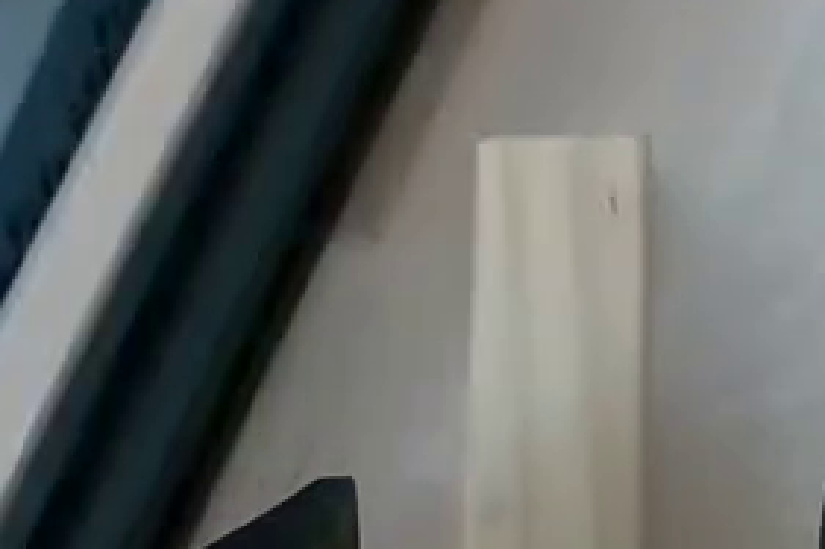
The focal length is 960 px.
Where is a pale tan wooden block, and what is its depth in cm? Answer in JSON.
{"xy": [556, 344], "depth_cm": 12.4}
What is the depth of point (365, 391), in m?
0.140
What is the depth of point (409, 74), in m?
0.145
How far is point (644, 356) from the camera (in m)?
0.125
